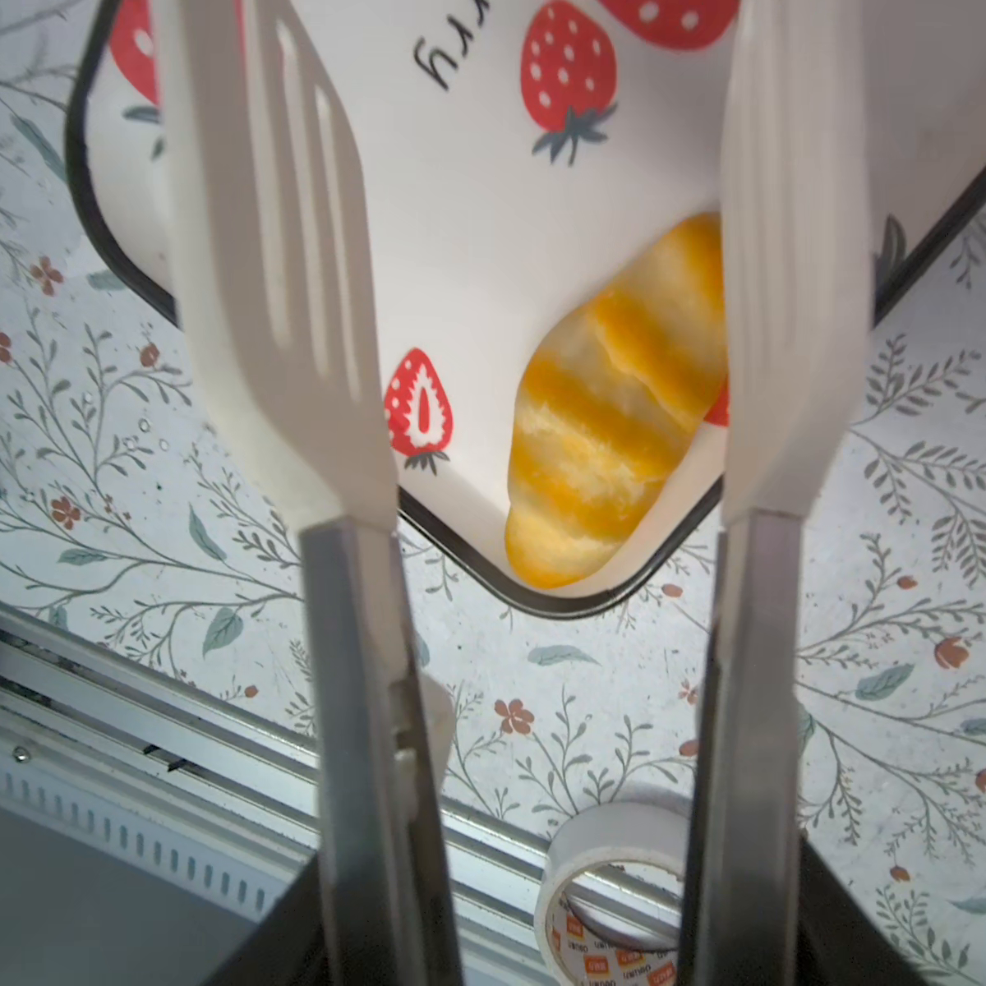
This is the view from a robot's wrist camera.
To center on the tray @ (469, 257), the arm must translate left.
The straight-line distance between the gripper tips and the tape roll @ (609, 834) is 175 millimetres.
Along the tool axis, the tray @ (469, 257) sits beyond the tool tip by 153 millimetres.
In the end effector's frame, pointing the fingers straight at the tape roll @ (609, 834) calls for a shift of 20 millimetres right and 150 millimetres down.
